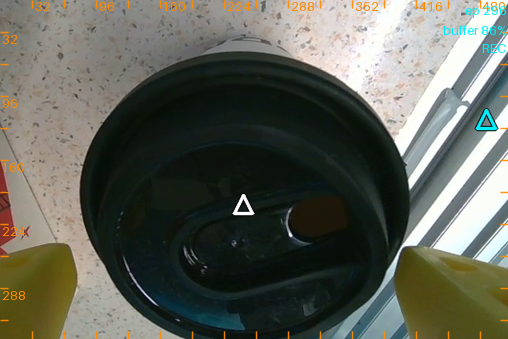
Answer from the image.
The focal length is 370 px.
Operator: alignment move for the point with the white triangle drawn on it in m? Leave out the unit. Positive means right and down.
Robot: 0.002, -0.017
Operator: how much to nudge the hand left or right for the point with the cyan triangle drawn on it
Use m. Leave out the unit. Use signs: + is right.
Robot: 0.139
